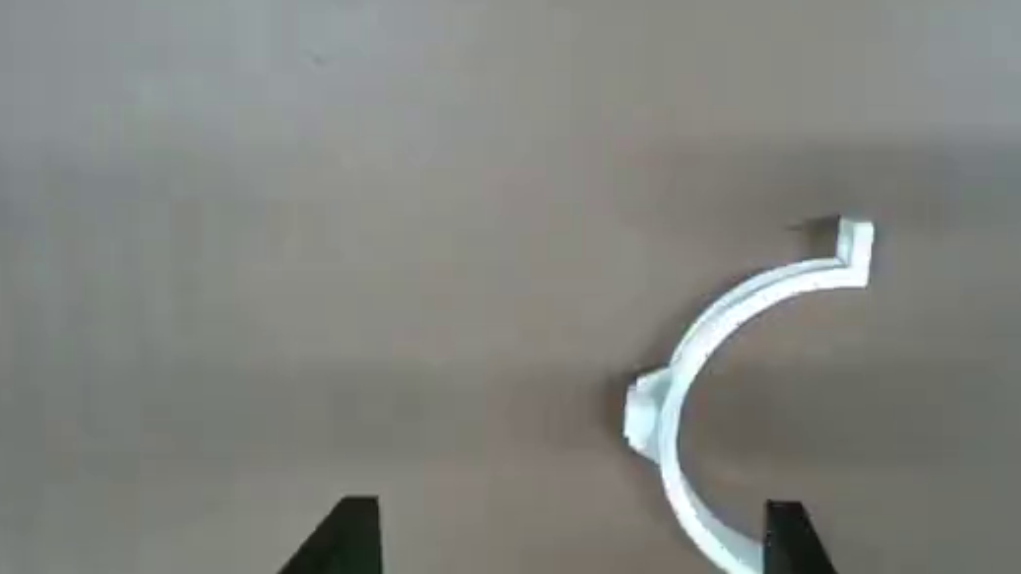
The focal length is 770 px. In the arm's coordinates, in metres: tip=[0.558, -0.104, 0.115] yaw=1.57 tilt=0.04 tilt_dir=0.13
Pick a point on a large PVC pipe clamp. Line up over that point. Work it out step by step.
Large PVC pipe clamp: pixel (659, 391)
Spot straight below the gripper: (596, 361)
Error right in the picture ≈ 0.022 m
Error up in the picture ≈ -0.009 m
Picture right, in the arm's axes = (cos(yaw), sin(yaw)) = (cos(1.57), sin(1.57)) = (0.001, 1.000)
Picture up, in the arm's axes = (-sin(yaw), cos(yaw)) = (-1.000, 0.001)
Move = error right × picture right + error up × picture up = 0.022 × (0.001, 1.000) + (-0.009) × (-1.000, 0.001) = (0.009, 0.022) m
Target = tip + move = (0.558, -0.104) + (0.009, 0.022) = (0.567, -0.082) m
Distance to move = √(0.009² + 0.022²) = 0.024 m
Lined up to begin with (within 0.02 m)? 0.024 ≥ 0.02, so no
